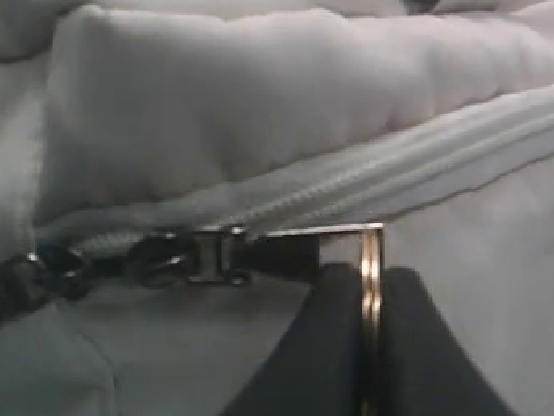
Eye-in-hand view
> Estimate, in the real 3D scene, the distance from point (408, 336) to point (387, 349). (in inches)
0.1in
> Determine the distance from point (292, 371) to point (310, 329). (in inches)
0.4in
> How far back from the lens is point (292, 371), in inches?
3.5in
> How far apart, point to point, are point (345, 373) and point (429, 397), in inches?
0.4in
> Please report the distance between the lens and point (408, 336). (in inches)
3.7in
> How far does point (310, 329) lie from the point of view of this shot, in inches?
3.8in
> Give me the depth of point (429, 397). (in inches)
3.3in
